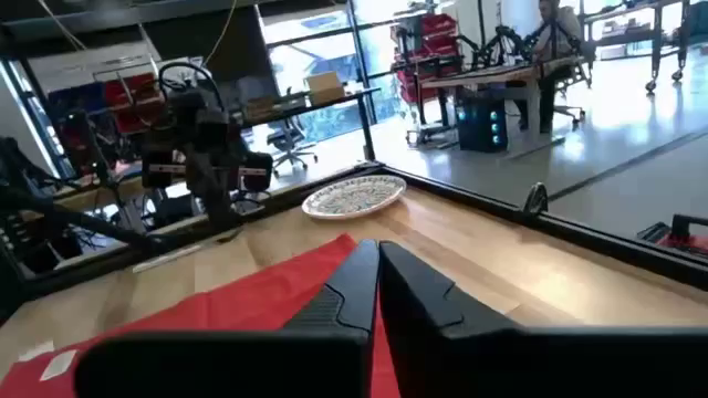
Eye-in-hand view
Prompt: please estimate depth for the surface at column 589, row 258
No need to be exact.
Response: About 15 in from the camera.

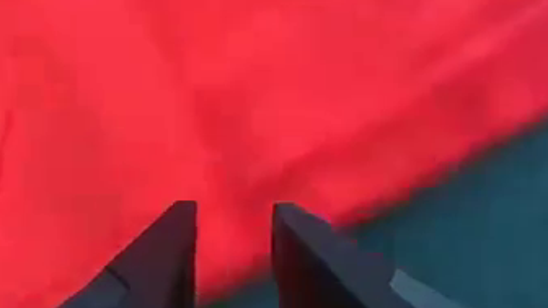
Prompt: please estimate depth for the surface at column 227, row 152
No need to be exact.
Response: About 6 in from the camera.

